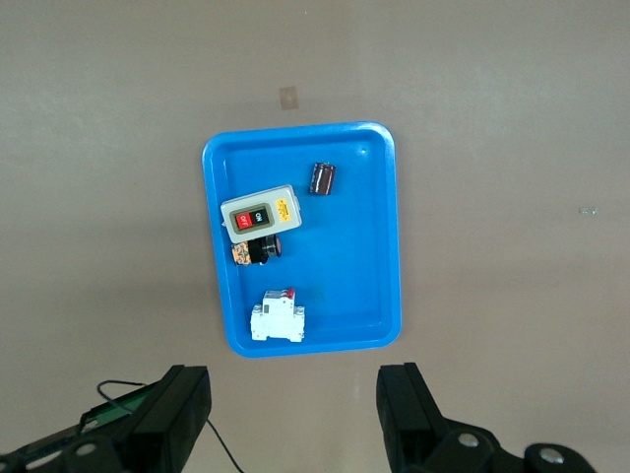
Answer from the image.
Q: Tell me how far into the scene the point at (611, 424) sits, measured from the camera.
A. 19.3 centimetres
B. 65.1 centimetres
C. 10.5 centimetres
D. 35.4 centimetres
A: B. 65.1 centimetres
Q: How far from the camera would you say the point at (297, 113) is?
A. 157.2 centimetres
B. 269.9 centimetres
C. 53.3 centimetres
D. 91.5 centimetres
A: C. 53.3 centimetres
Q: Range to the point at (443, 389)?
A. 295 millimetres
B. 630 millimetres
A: B. 630 millimetres
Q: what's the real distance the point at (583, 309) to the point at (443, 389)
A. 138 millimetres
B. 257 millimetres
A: B. 257 millimetres
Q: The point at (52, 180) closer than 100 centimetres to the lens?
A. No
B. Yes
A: B. Yes
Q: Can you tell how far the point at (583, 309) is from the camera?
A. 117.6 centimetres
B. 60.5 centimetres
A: B. 60.5 centimetres
